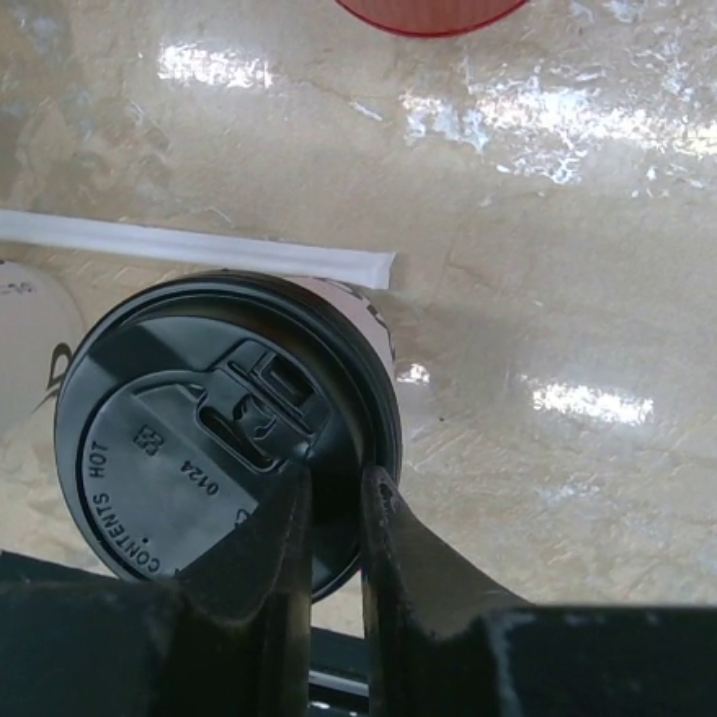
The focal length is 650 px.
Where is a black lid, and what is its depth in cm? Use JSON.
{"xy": [224, 376], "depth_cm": 14.5}
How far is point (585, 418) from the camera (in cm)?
25.3
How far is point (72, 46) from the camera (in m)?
0.244
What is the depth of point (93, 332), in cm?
15.4
